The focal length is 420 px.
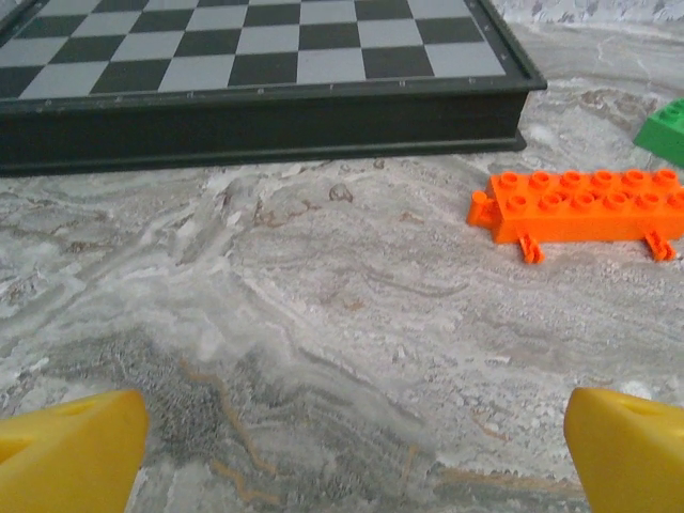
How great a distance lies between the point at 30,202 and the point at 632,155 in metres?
0.365

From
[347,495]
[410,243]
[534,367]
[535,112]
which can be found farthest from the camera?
[535,112]

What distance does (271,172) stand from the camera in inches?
10.03

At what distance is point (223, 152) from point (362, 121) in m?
0.087

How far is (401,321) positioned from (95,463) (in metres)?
0.134

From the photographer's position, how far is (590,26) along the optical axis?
0.368 metres

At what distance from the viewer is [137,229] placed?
22.9 cm

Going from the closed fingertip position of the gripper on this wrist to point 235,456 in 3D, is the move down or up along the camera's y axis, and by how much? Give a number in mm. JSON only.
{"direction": "down", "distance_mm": 39}

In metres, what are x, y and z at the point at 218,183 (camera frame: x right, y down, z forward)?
(-0.077, -0.044, 0.250)

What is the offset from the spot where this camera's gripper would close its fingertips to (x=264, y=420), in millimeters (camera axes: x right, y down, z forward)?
(-34, 29, 71)

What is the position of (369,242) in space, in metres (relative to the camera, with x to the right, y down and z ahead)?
(0.011, -0.008, 0.219)

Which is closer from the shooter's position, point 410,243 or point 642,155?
point 410,243

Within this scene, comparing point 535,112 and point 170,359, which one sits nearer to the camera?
point 170,359

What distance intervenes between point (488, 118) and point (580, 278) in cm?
10.7

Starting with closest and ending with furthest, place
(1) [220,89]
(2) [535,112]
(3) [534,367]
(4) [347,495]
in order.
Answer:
(4) [347,495], (3) [534,367], (1) [220,89], (2) [535,112]

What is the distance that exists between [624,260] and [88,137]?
0.991ft

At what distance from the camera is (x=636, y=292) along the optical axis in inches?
7.70

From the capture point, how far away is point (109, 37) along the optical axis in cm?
28.6

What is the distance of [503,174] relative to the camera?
0.215m

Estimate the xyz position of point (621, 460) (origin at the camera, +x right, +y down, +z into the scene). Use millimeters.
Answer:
(49, 37, 75)

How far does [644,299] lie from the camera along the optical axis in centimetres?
19.3

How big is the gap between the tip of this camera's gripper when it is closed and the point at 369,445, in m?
0.074

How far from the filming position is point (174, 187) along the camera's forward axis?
0.816ft

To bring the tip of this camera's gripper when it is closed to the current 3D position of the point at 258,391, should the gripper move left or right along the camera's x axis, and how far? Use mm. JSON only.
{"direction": "left", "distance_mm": 38}

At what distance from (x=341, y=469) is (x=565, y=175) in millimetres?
176

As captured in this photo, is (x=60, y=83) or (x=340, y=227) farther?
(x=60, y=83)

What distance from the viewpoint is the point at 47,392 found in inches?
6.78
